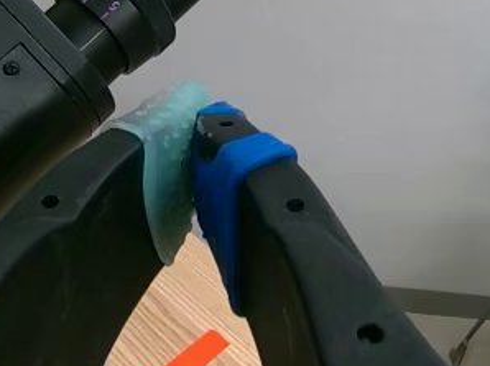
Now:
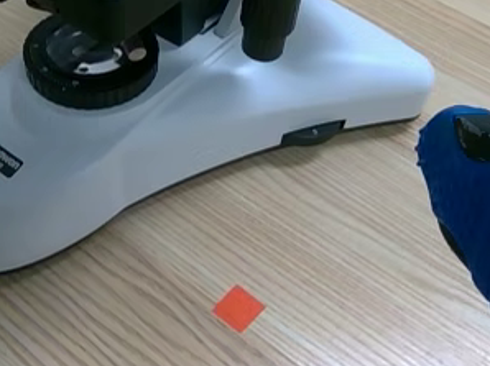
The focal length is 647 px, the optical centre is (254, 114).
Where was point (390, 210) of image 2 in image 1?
out of view
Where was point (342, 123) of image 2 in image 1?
out of view
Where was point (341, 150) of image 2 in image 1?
out of view
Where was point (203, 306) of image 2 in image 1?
out of view
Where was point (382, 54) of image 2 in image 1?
out of view
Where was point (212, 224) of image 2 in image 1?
out of view
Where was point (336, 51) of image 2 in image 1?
out of view
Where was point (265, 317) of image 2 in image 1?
out of view
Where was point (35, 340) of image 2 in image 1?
out of view
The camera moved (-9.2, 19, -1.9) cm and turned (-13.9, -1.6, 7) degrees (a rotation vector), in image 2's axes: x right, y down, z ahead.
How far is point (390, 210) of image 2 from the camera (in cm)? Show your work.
Same point in image 1: out of view, so can't triangulate
Estimated depth ≈ 37.5 cm
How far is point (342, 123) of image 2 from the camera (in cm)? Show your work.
Same point in image 1: out of view, so can't triangulate
Estimated depth ≈ 39.0 cm
